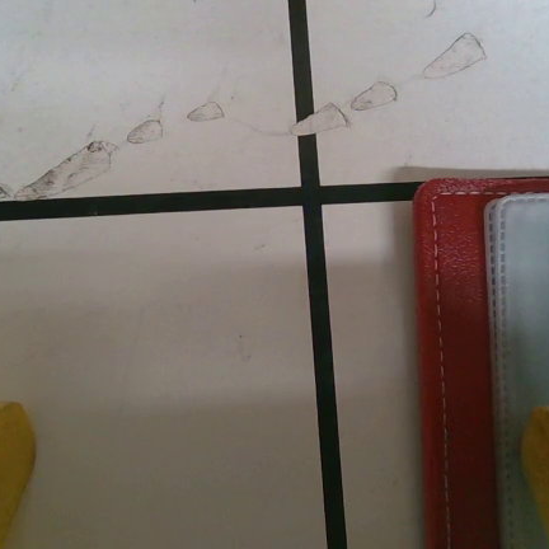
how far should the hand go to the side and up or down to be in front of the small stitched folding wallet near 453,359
3.4 cm right and 0.9 cm up
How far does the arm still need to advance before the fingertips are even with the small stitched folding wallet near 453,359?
0.9 cm
